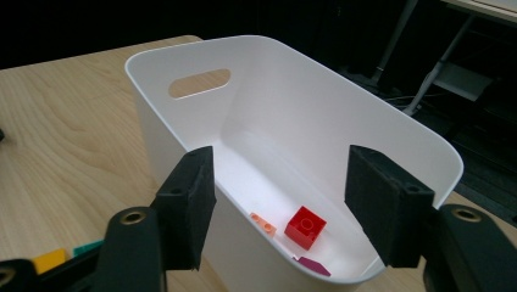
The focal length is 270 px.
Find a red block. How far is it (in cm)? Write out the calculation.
Position in the image: (306, 225)
Opposite edges: (291, 218), (317, 236)
Span in the image = sqrt((317 - 291)^2 + (236 - 218)^2) = 32 px
True span ≈ 3.3 cm
Depth = focal length * true span / span in the image = 270 * 3.3 / 32 = 27.8 cm
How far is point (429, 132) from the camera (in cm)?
21.8
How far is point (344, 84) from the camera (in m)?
0.266
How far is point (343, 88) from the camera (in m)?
0.269
